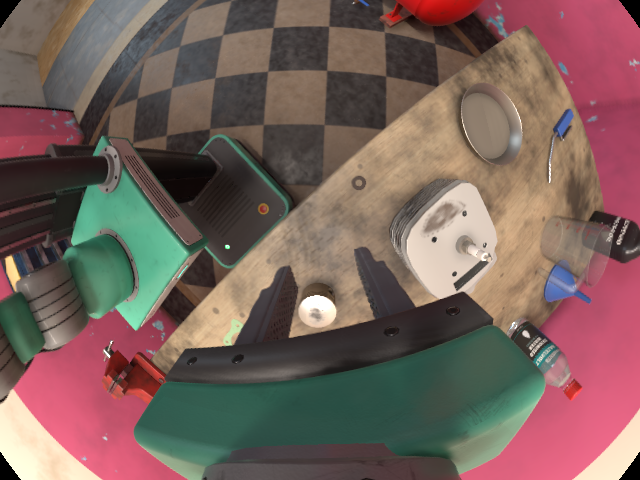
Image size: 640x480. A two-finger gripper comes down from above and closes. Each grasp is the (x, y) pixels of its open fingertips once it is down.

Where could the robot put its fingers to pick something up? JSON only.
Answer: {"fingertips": [[293, 300], [341, 303]]}

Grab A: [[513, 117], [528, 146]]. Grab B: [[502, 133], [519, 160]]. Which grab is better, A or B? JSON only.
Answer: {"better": "B", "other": "finger_hits_object"}

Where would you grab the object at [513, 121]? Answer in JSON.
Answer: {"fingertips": [[495, 83], [499, 114]]}

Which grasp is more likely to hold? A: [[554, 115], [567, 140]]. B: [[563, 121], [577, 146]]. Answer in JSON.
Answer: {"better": "A", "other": "finger_hits_object"}

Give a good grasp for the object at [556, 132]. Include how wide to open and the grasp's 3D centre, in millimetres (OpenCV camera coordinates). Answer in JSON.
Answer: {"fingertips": [[551, 115], [568, 142]], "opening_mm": 82, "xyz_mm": [523, -241, 260]}

